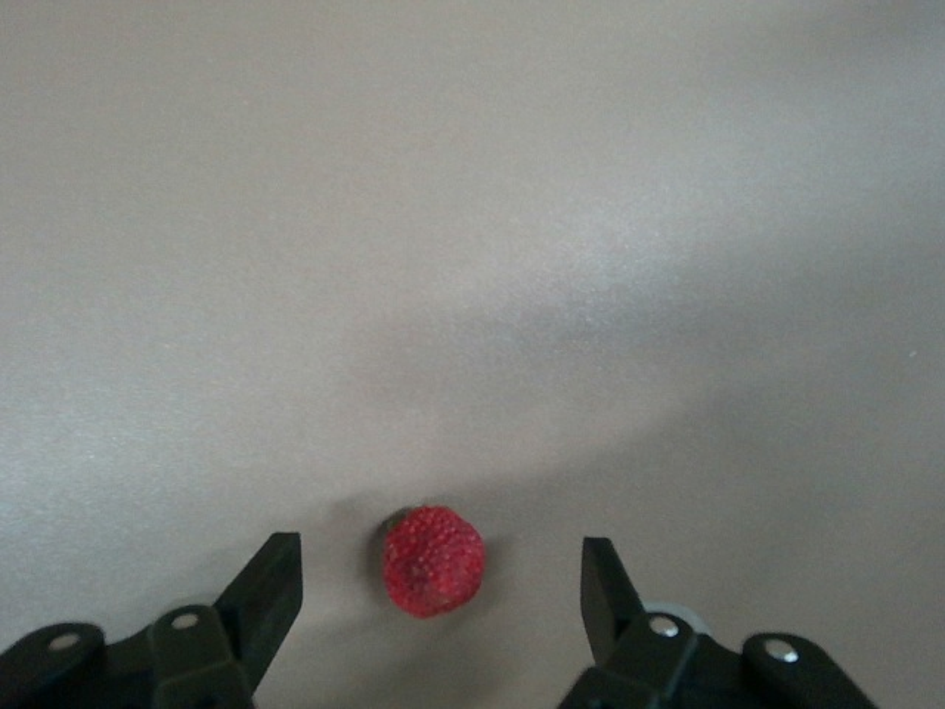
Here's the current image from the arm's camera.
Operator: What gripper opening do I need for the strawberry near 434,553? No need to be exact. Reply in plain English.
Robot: Side to side, the width of the strawberry near 434,553 is about 3 cm.
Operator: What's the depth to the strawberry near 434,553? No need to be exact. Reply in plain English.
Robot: The distance between the lens and the strawberry near 434,553 is 16 cm.
